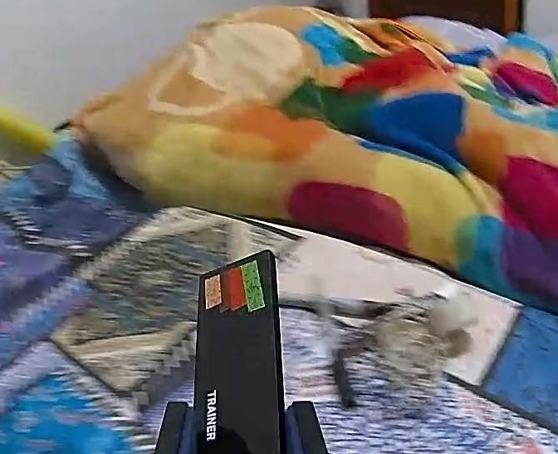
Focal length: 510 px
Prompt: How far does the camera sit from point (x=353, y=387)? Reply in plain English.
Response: Looks like 366 mm.

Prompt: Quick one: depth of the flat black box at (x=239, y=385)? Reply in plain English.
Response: Somewhere near 124 mm.

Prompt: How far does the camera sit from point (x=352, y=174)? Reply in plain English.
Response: Close to 554 mm.

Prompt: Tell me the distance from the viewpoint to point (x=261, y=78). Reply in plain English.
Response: Somewhere near 743 mm.

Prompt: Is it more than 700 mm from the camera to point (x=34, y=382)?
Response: no

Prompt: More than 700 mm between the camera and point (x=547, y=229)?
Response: no

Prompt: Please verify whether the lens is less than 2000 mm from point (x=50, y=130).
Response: yes

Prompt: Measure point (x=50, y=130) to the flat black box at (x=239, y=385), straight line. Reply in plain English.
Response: It's about 1473 mm.

